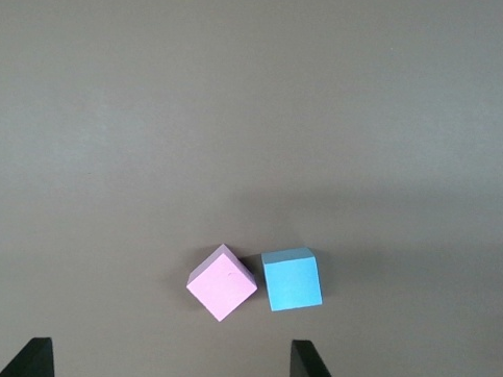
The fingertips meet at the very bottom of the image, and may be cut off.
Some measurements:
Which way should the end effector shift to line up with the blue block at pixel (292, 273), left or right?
Right, I think.
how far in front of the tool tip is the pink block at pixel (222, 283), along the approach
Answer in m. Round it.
The pink block at pixel (222, 283): 0.32 m.
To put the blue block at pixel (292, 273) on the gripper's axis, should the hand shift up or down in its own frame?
You'd move down.
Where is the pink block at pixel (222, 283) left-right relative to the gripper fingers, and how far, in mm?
My estimate is 40 mm right.
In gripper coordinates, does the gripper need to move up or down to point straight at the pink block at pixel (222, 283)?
It's down in the gripper's frame.
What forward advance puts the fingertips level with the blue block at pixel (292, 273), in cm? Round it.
That'd be 32 cm.
